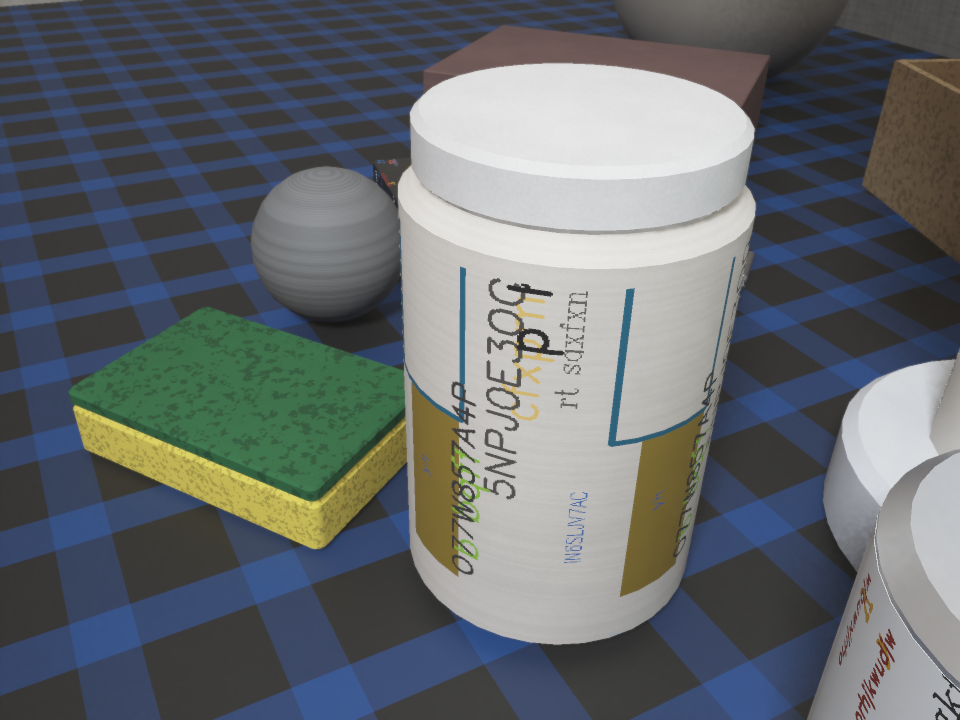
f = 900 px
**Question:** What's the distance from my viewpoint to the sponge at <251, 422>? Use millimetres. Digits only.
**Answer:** 295

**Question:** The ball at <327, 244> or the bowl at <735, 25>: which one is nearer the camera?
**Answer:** ball

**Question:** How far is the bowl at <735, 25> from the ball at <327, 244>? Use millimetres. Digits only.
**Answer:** 428

